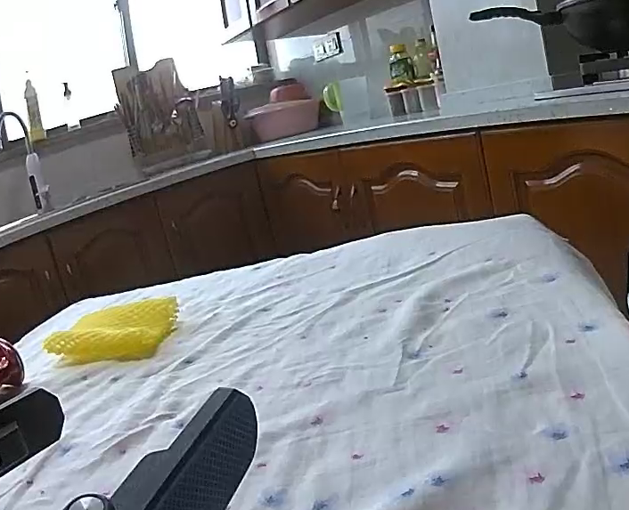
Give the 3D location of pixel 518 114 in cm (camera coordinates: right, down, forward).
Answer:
(34.6, -24.7, 88.3)

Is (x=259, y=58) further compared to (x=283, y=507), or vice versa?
(x=259, y=58)

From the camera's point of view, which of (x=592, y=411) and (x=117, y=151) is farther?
(x=117, y=151)

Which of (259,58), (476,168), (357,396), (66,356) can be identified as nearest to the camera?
(357,396)

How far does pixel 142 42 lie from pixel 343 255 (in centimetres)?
188.8

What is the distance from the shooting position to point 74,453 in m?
0.330

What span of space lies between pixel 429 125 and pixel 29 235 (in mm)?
1073

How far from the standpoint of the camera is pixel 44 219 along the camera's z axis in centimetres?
136.4

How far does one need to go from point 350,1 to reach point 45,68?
1.195m

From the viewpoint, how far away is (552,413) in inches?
9.22

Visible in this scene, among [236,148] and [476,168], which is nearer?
[476,168]

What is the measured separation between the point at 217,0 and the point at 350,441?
2.250 m

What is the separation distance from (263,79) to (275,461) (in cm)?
218.1

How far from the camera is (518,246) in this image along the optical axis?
0.467 m

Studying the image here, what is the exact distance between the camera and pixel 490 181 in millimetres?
991

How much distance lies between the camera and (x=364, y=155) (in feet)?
4.156

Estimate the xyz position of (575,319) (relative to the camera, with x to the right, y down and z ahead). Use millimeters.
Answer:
(162, 42, 314)

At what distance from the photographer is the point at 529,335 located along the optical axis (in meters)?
0.316

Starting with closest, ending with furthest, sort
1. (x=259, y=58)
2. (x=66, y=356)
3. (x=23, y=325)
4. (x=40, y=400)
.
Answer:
(x=40, y=400)
(x=66, y=356)
(x=23, y=325)
(x=259, y=58)

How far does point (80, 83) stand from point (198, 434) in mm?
2133

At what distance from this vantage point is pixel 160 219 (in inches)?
61.16

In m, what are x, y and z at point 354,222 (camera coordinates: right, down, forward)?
(0.099, -0.080, 1.373)

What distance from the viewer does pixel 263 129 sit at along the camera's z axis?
2.086 metres
